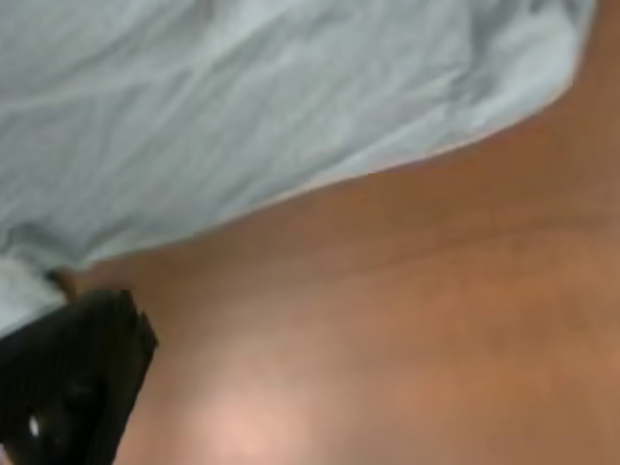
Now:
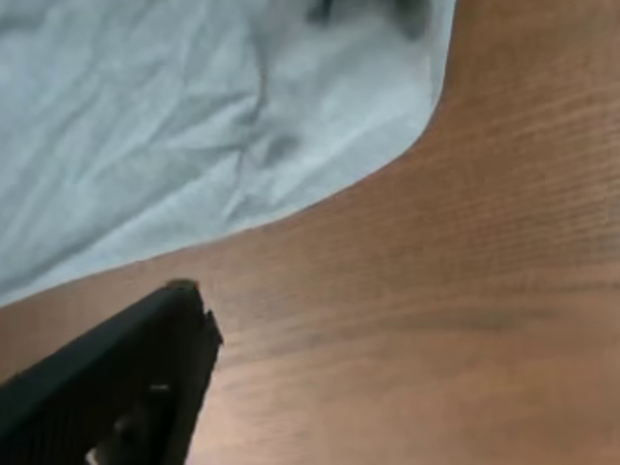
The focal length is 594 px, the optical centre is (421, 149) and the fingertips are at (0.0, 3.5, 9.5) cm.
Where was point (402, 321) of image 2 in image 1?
[533, 222]
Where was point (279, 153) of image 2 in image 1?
[478, 100]
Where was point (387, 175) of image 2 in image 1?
[540, 116]
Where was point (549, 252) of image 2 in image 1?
out of view
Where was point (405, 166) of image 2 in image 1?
[552, 110]
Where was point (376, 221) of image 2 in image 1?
[528, 148]
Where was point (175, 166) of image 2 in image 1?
[409, 109]
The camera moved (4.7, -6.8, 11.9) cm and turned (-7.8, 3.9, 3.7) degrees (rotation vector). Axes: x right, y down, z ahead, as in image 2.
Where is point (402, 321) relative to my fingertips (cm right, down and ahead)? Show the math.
Match in image 1: (533, 222)
Lens distortion: small
With the camera's turn undone = (533, 222) rotated by (7.8, -3.9, -3.7) degrees = (493, 135)
Shift in y = 135 - 321 = -186 px
Pixels from centre = 135 - 149 = -14 px
Depth = (focal length × move down - pixels from centre × move ahead) / shift = (594 × (-6.8) - (-14) × 11.9) / (-186) = (-4039.2 - (-166.6)) / (-186) = -3872.6 / (-186) = 20.8 cm
Right of the camera = (x - centre x) × depth / focal length = (402 - 421) × 20.8 / 594 = -0.7 cm
Down from the camera = (y - centre y) × depth / focal length = (321 - 149) × 20.8 / 594 = 6.0 cm
Offset = (right, down, depth) - fingertips = (-0.7, 6.0, 20.8) - (0.0, 3.5, 9.5) = (-0.7, 2.5, 11.3) cm
Between the fingers? no
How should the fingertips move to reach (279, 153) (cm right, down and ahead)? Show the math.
Match in image 1: (478, 100)
Lens distortion: small
With the camera's turn undone = (478, 100) rotated by (7.8, -3.9, -3.7) degrees = (432, 15)
Shift in x = 432 - 279 = 153 px
Pixels from centre = 432 - 421 = 11 px
Depth = (focal length × move right - pixels from centre × move ahead) / shift = (594 × 4.7 - 11 × 11.9) / 153 = (2791.8 - 130.9) / 153 = 2660.9 / 153 = 17.4 cm
Right of the camera = (x - centre x) × depth / focal length = (279 - 421) × 17.4 / 594 = -4.2 cm
Down from the camera = (y - centre y) × depth / focal length = (153 - 149) × 17.4 / 594 = 0.1 cm
Offset = (right, down, depth) - fingertips = (-4.2, 0.1, 17.4) - (0.0, 3.5, 9.5) = (-4.2, -3.4, 7.9) cm
Between the fingers? no
